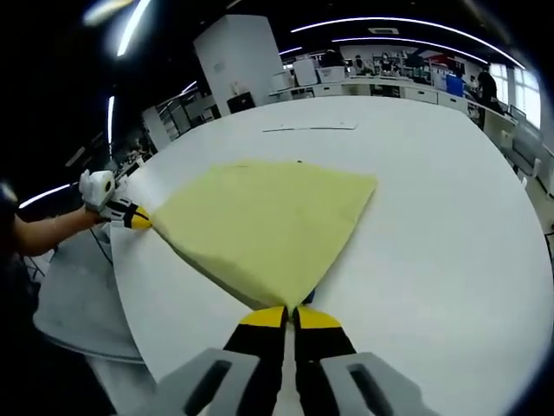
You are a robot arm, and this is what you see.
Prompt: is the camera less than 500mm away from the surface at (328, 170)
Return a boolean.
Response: True

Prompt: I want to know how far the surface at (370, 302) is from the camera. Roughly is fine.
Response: That's 13cm.

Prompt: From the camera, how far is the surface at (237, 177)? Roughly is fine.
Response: It's about 33cm away.

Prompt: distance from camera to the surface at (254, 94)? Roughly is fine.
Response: Roughly 228cm from the viewpoint.

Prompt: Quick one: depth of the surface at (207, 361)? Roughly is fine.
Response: It's roughly 5cm from the lens.

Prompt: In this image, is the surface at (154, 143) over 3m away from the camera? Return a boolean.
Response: True

